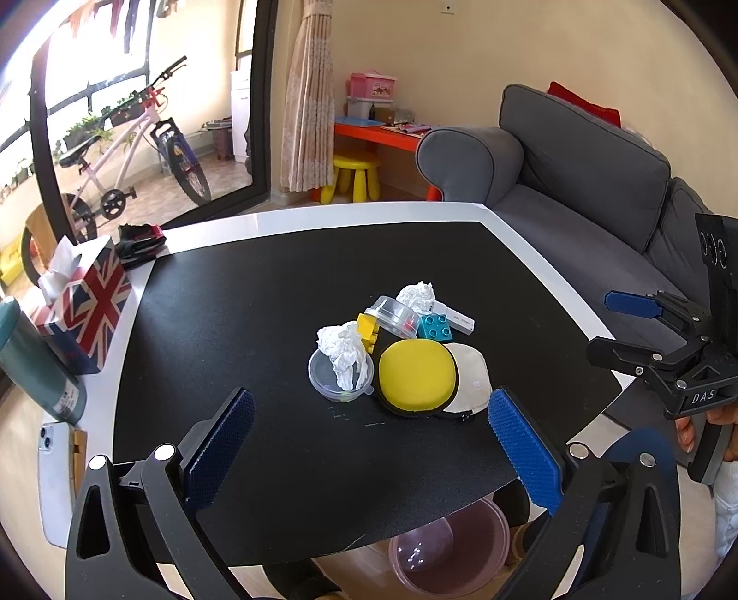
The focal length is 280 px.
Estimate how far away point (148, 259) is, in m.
0.364
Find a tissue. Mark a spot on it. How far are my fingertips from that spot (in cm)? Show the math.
Where the fingertips would meet: pixel (371, 387), depth ≈ 13.1 cm
Tissue: pixel (419, 297), depth ≈ 31.6 cm
Forward = object depth - fingertip depth = 31.6 - 13.1 = 18.5 cm
Right of the fingertips ≈ 5.3 cm
Down from the fingertips ≈ -5.3 cm
Total distance = √(forward² + right² + down²) = √(18.5² + 5.3² + (-5.3)²) = 20.0 cm
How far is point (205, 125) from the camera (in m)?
1.565
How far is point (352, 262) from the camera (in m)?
0.407
